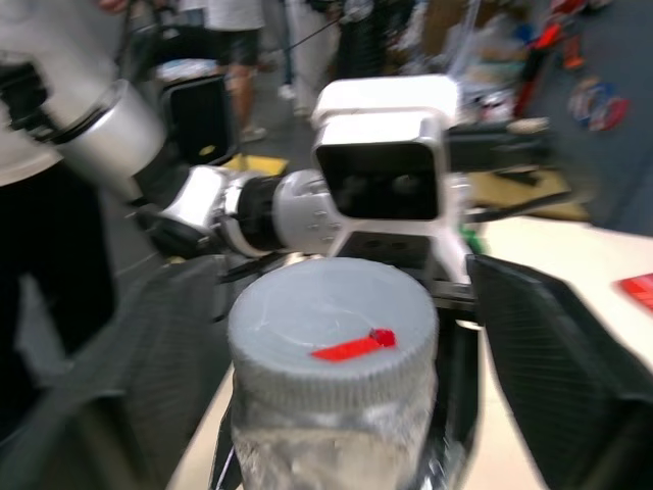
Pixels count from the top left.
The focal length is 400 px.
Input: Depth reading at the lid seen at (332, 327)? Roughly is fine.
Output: 82 millimetres
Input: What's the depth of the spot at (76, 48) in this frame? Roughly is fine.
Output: 227 millimetres
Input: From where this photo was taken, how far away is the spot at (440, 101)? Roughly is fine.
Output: 128 millimetres
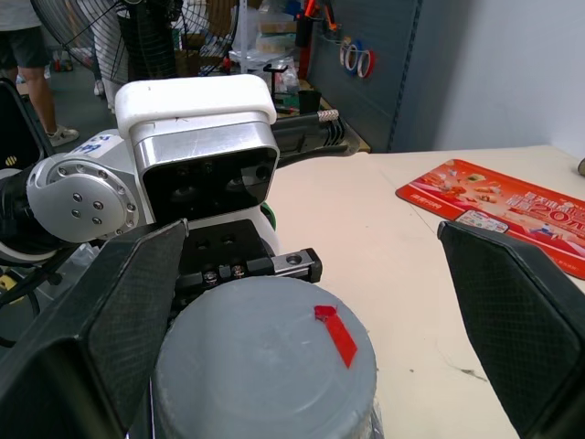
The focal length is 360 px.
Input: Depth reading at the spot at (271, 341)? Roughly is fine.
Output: 82 millimetres
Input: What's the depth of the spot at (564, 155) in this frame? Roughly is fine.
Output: 732 millimetres
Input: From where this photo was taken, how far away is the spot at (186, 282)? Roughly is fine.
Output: 130 millimetres
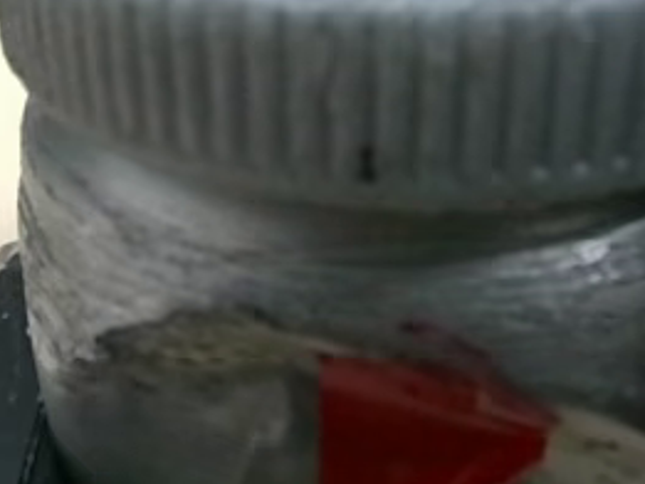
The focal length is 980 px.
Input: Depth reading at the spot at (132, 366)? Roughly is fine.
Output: 57 millimetres
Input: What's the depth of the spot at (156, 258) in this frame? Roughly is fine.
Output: 55 millimetres
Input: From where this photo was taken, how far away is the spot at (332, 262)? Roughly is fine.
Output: 54 millimetres
